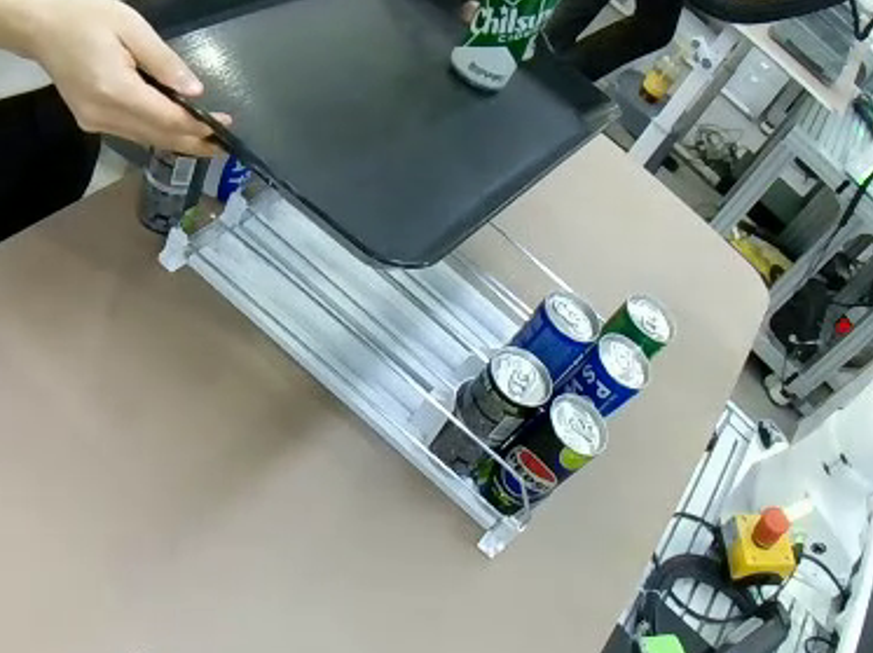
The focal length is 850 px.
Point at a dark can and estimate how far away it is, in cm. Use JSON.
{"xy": [509, 392], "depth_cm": 60.2}
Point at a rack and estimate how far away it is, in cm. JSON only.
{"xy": [389, 338], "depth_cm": 75.1}
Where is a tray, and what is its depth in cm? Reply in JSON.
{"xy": [321, 47], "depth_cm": 63.9}
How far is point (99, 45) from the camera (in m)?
0.489
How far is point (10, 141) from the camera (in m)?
0.874
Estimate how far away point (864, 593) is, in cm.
93.6
